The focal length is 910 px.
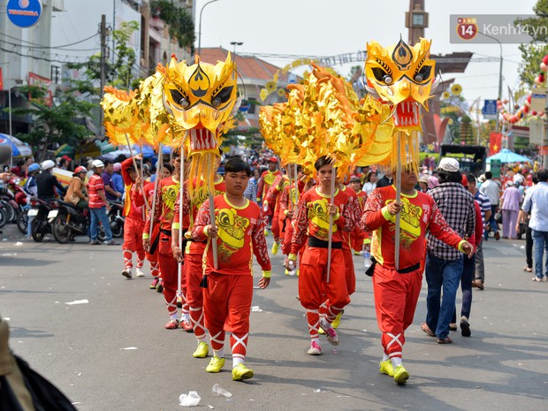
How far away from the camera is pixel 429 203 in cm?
797

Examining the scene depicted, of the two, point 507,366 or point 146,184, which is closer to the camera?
point 507,366

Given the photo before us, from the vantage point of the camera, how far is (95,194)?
1878 centimetres

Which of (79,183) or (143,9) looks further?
(143,9)

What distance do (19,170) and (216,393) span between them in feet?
67.1

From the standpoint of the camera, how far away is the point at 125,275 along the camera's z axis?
46.0 ft

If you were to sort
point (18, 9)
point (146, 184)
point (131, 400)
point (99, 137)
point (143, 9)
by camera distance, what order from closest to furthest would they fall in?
point (131, 400)
point (146, 184)
point (18, 9)
point (99, 137)
point (143, 9)

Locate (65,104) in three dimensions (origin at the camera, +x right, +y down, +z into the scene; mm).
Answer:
(-6608, -3199, 28838)

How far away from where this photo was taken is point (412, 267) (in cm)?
768

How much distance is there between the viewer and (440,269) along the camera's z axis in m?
9.49

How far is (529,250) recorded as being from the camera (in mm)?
16357

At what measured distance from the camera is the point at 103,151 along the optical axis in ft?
108

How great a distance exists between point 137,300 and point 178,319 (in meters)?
1.89

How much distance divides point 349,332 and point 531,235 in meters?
7.02

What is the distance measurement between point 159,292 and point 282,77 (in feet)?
188

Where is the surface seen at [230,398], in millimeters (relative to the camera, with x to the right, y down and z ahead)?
(-327, 1440, 6783)

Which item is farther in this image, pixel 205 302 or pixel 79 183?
pixel 79 183

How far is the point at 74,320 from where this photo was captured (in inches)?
399

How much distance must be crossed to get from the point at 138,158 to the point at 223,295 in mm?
5608

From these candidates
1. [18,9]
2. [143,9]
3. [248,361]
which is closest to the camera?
[248,361]

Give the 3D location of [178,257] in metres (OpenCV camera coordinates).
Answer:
(-0.88, 0.48, 8.41)

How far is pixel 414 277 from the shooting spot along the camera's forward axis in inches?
303

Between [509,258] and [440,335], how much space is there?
10241mm
